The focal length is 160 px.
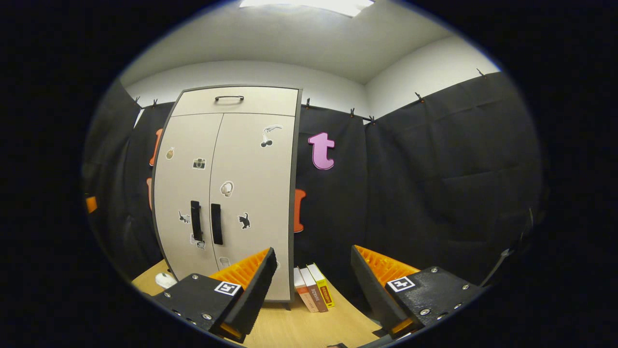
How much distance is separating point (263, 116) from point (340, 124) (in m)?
0.893

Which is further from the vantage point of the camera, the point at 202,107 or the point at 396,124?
the point at 396,124

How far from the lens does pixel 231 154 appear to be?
46.2cm

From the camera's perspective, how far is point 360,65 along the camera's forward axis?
1.607 metres

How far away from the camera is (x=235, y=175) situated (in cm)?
45.8

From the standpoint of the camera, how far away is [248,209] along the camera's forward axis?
45.6 cm

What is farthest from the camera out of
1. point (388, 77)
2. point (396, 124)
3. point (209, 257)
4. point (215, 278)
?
point (388, 77)

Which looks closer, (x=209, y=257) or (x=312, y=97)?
(x=209, y=257)

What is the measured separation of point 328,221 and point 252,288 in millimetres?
1056

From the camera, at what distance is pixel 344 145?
121.7 cm

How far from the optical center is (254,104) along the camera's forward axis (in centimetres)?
50.1

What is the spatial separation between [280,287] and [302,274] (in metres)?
0.143

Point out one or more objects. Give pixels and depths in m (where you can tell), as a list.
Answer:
- small white bowl (164,279)
- black handle (229,98): 0.478 m
- beige double-door shoe cabinet (241,159): 0.468 m

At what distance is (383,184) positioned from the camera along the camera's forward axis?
1.102m

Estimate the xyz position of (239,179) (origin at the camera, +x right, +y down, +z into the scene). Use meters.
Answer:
(-0.225, 0.006, 0.460)

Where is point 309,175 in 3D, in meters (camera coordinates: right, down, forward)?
(-0.001, -0.021, 1.089)

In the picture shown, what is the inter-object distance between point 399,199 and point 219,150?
3.505ft

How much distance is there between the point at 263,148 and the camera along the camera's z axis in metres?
0.489
